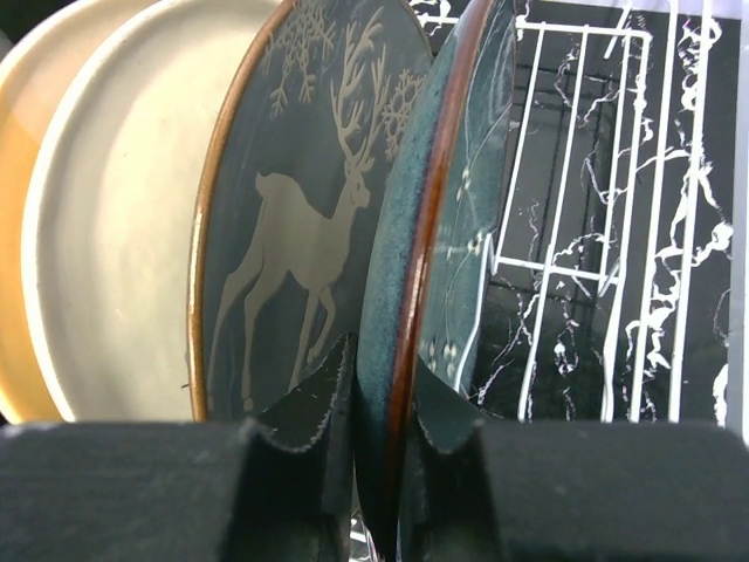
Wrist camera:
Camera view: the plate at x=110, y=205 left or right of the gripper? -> Left.
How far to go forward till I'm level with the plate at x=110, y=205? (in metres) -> About 0.023 metres.
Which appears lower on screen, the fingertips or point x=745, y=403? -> Point x=745, y=403.
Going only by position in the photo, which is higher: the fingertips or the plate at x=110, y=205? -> The plate at x=110, y=205.
